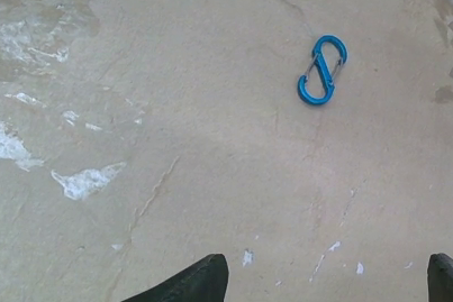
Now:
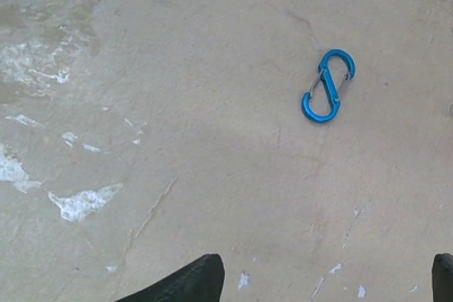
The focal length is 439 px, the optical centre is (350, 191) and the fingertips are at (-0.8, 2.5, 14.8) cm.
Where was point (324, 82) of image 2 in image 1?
[318, 67]
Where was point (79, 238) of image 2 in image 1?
[83, 216]
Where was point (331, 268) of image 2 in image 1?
[330, 246]
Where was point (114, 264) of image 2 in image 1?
[119, 242]
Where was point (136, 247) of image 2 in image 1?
[141, 225]
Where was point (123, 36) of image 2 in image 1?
[121, 17]
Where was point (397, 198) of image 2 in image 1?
[390, 178]
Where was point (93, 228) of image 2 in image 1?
[98, 206]
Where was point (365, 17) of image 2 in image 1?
[354, 6]
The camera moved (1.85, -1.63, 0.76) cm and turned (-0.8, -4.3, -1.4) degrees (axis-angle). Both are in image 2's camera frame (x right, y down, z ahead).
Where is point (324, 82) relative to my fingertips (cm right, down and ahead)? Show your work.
Same point in image 1: (318, 67)
Lens distortion: small
With the camera's turn undone = (318, 67) rotated by (0.8, 4.3, 1.4) degrees = (354, 60)
Parallax in x = 354 − 324 = 30 px
Pixels from centre = 354 − 350 = 4 px
Depth = (focal length × move right − pixels from centre × move ahead) / parallax = (439 × 1.85 − 4 × 0.76) / 30 = (812.15 − 3.04) / 30 = 809.11 / 30 = 27.0 cm
Right of the camera = (x − centre x) × depth / focal length = (324 − 350) × 27.0 / 439 = -1.6 cm
Down from the camera = (y − centre y) × depth / focal length = (82 − 191) × 27.0 / 439 = -6.7 cm
From the fingertips = (right, down, depth) − fingertips = (-1.6, -6.7, 27.0) − (-0.8, 2.5, 14.8) = (-0.8, -9.2, 12.2) cm
Between the fingers? no
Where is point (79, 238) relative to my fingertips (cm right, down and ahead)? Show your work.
Same point in image 1: (83, 216)
Lens distortion: small
With the camera's turn undone = (83, 216) rotated by (0.8, 4.3, 1.4) degrees = (126, 203)
Parallax in x = 126 − 79 = 47 px
Pixels from centre = 126 − 350 = -224 px
Depth = (focal length × move right − pixels from centre × move ahead) / parallax = (439 × 1.85 − (-224) × 0.76) / 47 = (812.15 − (-170.24)) / 47 = 982.39 / 47 = 20.9 cm
Right of the camera ≈ -13.1 cm
Down from the camera ≈ 2.3 cm
From the fingertips = (right, down, depth) − fingertips = (-13.1, 2.3, 20.9) − (-0.8, 2.5, 14.8) = (-12.3, -0.2, 6.1) cm
Between the fingers? no
